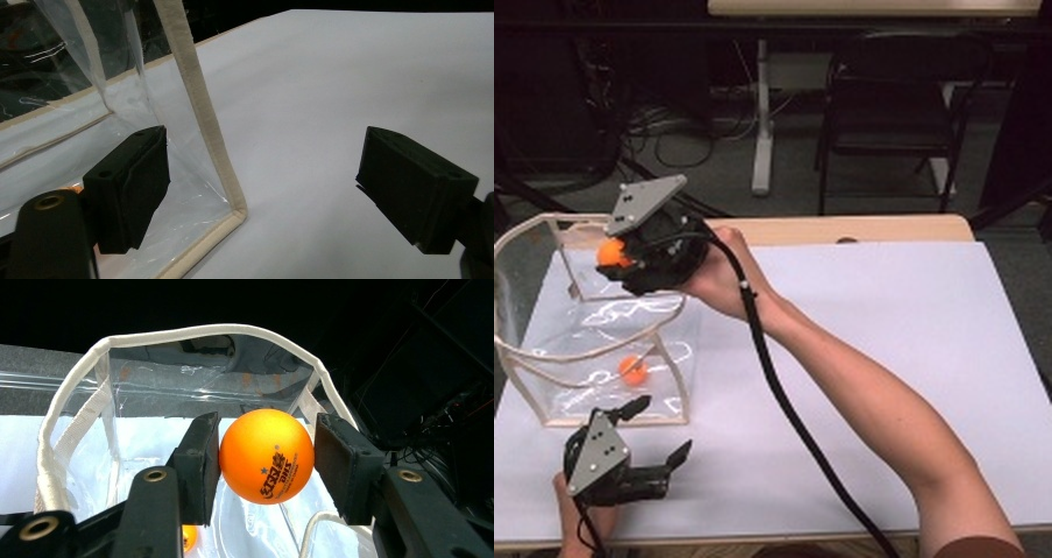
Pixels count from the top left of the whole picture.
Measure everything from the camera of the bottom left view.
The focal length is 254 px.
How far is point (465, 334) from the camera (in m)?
1.034
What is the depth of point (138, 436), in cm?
37.7
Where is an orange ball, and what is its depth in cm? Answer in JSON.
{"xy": [267, 456], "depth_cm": 7.5}
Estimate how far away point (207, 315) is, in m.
1.173
